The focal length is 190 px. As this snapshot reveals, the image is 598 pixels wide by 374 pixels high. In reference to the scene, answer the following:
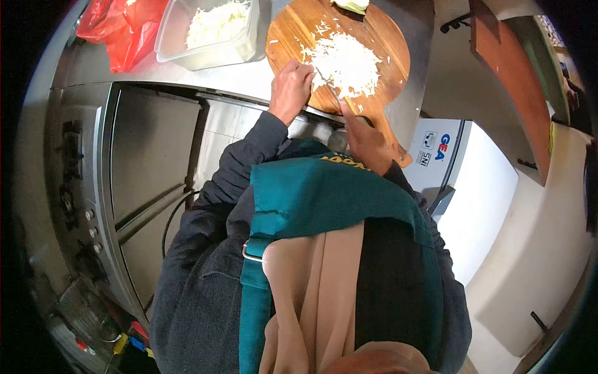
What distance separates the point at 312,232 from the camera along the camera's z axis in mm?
170

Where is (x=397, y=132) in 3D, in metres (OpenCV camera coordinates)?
(0.212, -0.126, 0.395)

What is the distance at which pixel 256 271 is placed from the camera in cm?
14.0

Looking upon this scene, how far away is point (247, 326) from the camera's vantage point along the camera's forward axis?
0.110 metres

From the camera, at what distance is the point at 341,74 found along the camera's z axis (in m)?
0.329

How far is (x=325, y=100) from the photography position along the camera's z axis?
34.5 centimetres

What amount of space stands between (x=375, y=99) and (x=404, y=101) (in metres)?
0.093

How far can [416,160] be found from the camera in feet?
2.163

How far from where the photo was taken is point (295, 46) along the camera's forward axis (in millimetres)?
307

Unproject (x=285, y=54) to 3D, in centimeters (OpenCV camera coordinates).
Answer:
(-4.0, -26.2, 31.2)

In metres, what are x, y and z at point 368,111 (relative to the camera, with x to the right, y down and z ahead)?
(0.128, -0.156, 0.358)

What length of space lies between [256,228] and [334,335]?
11.7 centimetres

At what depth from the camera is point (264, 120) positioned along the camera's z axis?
0.993 ft

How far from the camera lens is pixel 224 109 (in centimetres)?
112.0

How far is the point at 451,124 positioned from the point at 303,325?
0.695 meters
